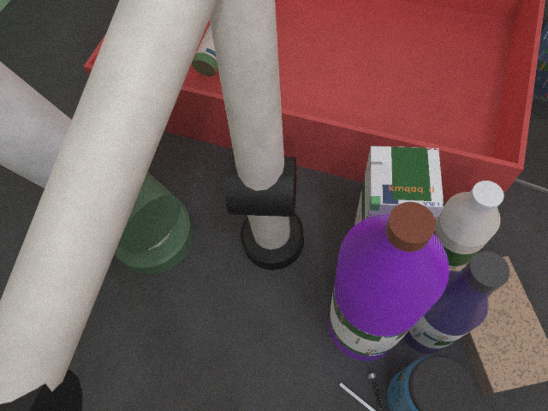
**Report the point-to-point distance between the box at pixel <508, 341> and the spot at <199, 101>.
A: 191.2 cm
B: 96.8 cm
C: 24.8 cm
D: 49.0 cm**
D

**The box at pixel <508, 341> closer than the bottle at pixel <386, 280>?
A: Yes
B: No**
B

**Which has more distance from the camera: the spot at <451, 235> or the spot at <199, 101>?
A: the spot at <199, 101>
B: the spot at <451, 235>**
A

